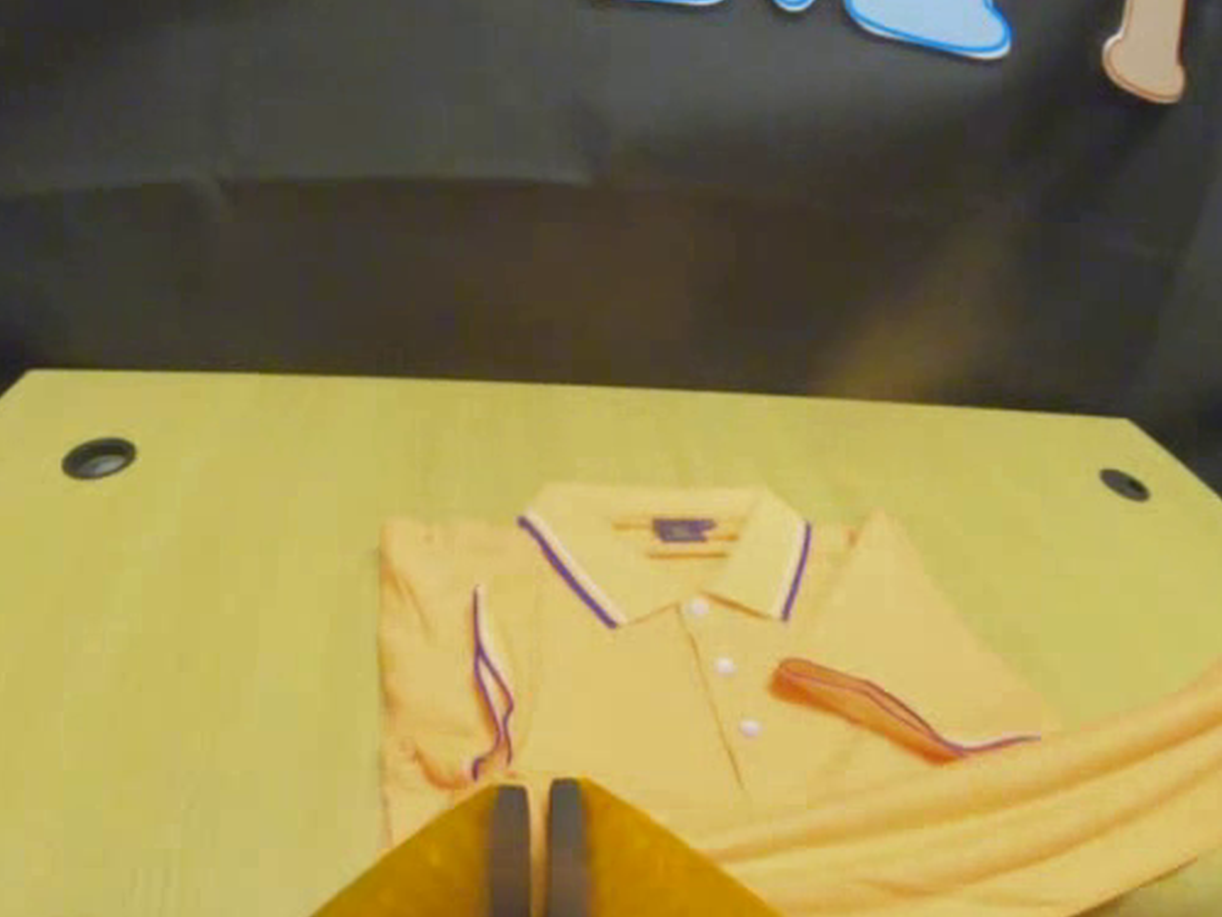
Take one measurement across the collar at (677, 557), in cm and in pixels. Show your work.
Real span ≈ 16.1 cm
Opposite edges: (545, 555), (807, 559)
Apparent span = sqrt((807 - 545)^2 + (559 - 555)^2) = 262 px
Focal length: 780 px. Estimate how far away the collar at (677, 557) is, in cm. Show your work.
Depth = focal length * real span / apparent span = 780 * 16.1 / 262 = 47.9 cm
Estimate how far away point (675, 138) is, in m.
0.581
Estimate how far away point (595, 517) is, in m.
0.487
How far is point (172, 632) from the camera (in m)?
0.377
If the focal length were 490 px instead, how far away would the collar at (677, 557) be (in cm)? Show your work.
Depth = focal length * real span / apparent span = 490 * 16.1 / 262 = 30.1 cm
